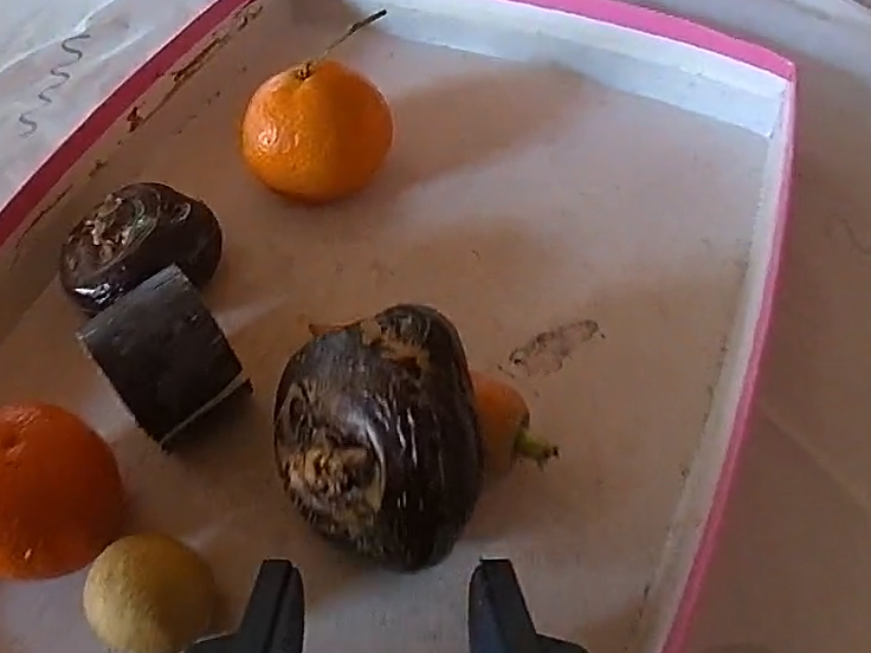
Operator: State whether the dark round fruit @ (141, 245) lies to the right or left of the pink-rimmed tray @ (776, 225) as seen in the image.
Robot: left
Operator: what move in the camera's directions, left/right, up/down and forward/back, gets the pink-rimmed tray @ (776, 225) to where the large dark fruit @ (380, 434) is?
Robot: left 9.1 centimetres, then down 4.5 centimetres, then back 2.5 centimetres
Operator: Taking the dark round fruit @ (141, 245) as the starting point, is the large dark fruit @ (380, 434) up or down in the frame?
Robot: down
